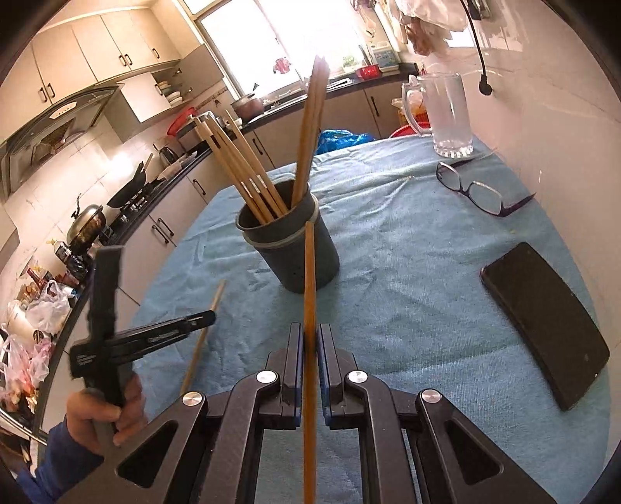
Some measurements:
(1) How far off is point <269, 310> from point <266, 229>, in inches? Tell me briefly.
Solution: Just about 4.2 inches.
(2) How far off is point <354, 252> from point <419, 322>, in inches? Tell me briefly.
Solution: Just about 4.6 inches.
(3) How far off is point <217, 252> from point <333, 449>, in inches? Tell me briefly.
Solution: Just about 14.3 inches.
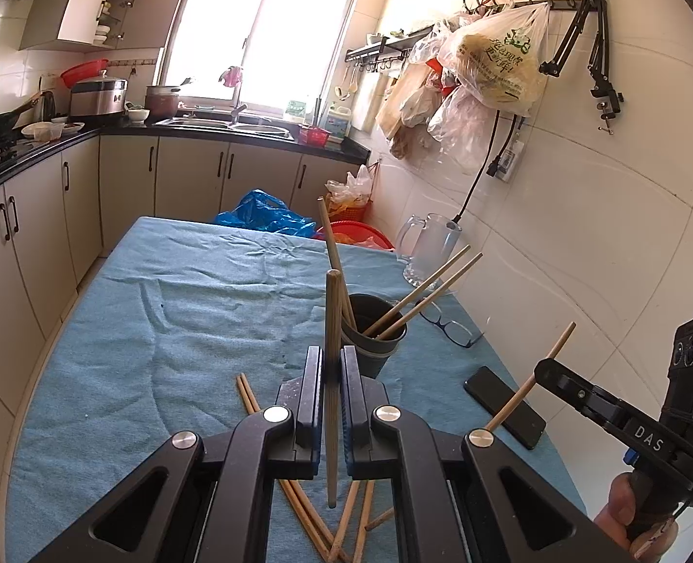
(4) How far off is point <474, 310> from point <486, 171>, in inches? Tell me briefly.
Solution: Just about 15.1 inches.
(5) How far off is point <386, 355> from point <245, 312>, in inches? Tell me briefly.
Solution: Just about 8.4 inches.
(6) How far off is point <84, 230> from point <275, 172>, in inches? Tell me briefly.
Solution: Just about 41.5 inches.
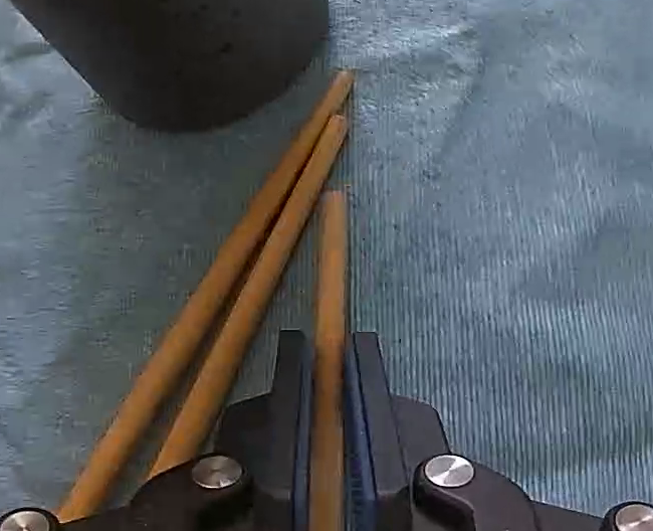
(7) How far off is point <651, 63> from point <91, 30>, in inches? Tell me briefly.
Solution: Just about 5.3 inches.
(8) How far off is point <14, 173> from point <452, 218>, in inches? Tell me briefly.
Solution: Just about 5.1 inches.
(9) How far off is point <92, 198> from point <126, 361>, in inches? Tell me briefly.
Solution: Just about 1.9 inches.
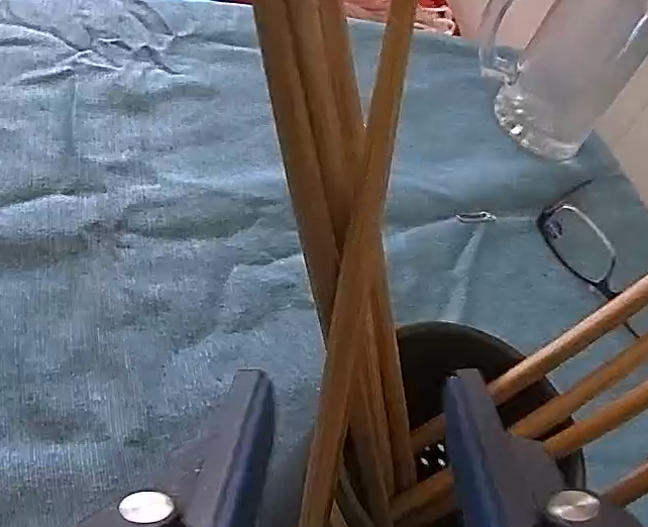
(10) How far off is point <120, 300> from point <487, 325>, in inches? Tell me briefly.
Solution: Just about 7.4 inches.
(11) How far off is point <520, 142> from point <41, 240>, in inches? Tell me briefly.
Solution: Just about 13.5 inches.
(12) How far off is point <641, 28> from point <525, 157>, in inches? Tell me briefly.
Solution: Just about 5.1 inches.
